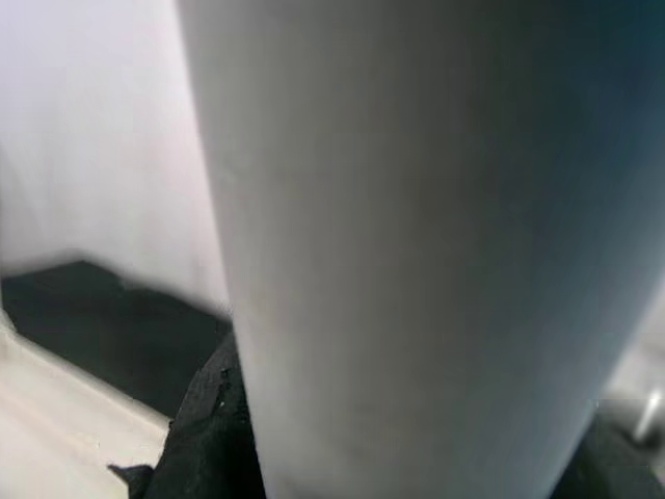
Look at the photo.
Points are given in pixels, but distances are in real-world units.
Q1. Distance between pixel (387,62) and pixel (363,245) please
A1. Estimated: 19 millimeters.

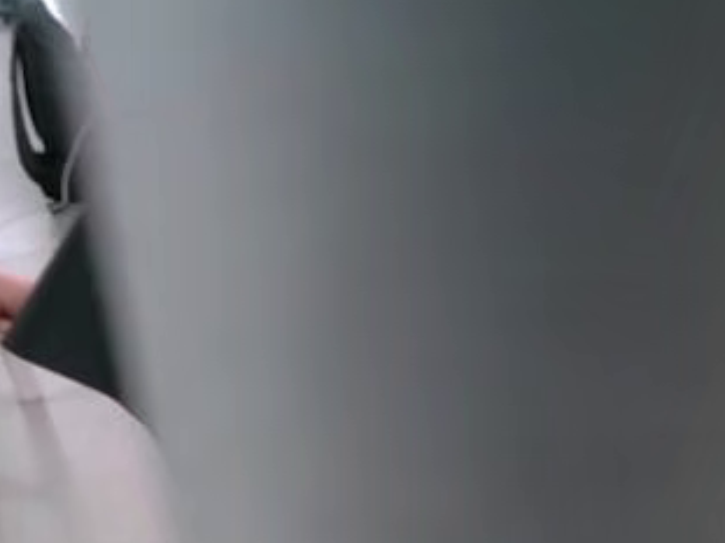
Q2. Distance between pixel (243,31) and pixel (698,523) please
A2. Estimated: 37 millimeters.

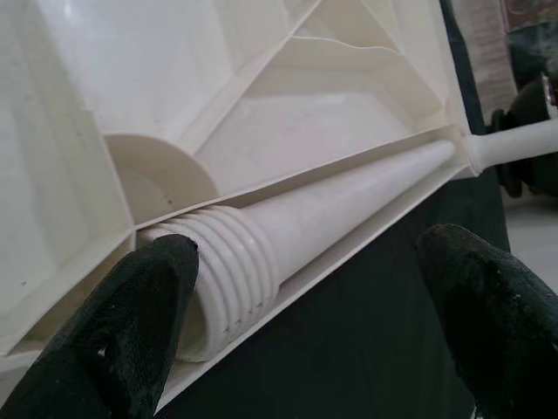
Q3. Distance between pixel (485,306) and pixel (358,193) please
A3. Estimated: 115 millimeters.

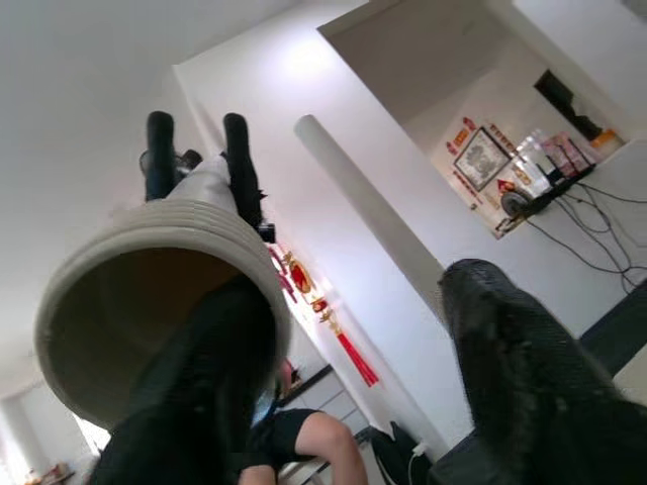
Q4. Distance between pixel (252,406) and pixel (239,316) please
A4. Estimated: 17 millimeters.

